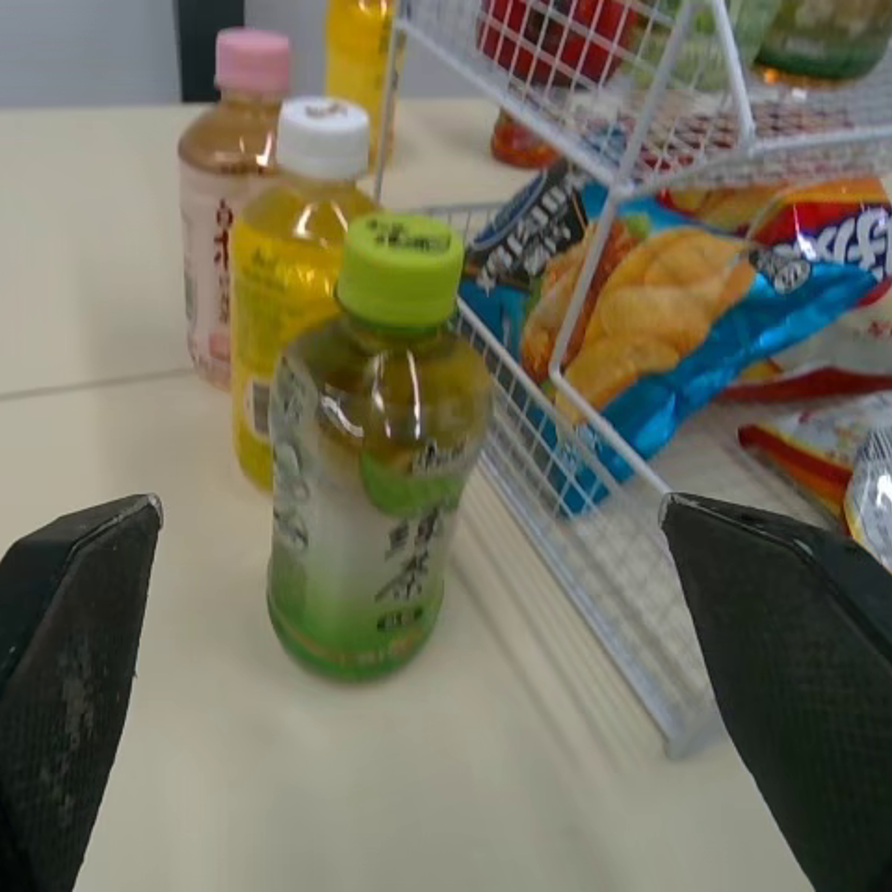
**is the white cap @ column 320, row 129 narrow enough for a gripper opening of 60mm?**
yes

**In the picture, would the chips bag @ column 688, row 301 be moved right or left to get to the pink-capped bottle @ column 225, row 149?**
left

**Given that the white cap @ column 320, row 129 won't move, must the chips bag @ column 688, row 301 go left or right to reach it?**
left

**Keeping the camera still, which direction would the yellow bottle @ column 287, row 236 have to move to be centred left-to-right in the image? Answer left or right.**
right

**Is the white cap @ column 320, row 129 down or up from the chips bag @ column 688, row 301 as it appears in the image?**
up

